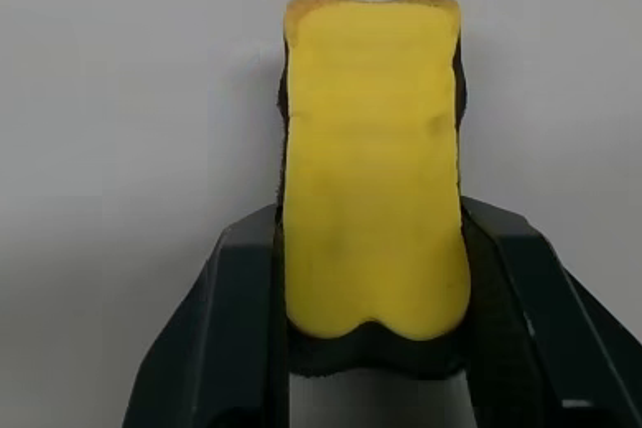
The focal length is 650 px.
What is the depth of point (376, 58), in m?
0.104
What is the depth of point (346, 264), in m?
0.088
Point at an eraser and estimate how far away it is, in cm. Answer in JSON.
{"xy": [374, 180], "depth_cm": 9.4}
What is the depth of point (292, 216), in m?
0.092
